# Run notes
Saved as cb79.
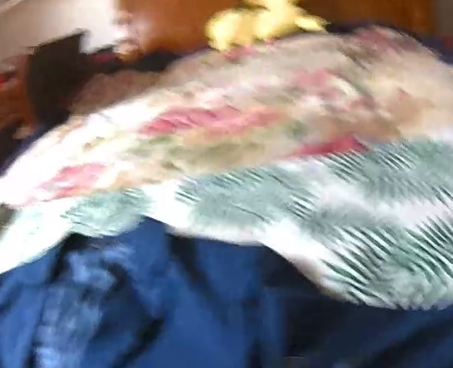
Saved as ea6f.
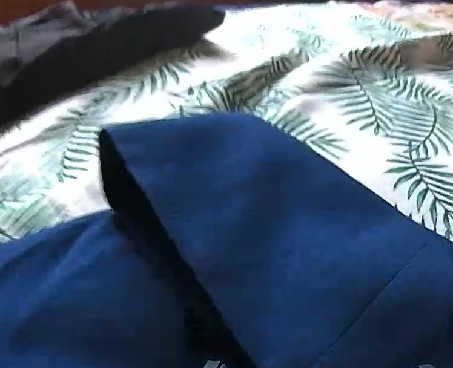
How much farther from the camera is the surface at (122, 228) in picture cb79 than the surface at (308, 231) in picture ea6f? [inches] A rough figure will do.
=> 13
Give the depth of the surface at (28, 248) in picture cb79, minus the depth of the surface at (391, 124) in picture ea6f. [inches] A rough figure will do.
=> 8
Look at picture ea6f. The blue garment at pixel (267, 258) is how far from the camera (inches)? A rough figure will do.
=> 5
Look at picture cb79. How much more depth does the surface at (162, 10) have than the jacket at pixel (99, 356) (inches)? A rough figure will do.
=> 55
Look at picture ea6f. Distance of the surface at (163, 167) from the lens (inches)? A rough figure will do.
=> 6
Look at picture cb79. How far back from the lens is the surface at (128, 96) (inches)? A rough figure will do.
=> 54
